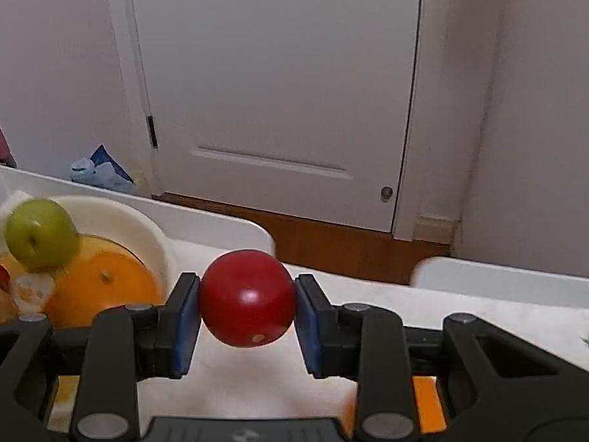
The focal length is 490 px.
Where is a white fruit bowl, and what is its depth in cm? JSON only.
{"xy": [140, 226], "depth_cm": 35.2}
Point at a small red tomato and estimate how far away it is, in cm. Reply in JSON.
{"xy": [247, 297], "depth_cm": 12.5}
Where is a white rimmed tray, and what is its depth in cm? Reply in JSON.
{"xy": [563, 284], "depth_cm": 27.6}
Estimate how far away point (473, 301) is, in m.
0.30
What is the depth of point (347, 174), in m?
1.35
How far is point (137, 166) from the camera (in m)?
1.56
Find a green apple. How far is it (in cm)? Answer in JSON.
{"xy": [40, 232], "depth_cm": 32.8}
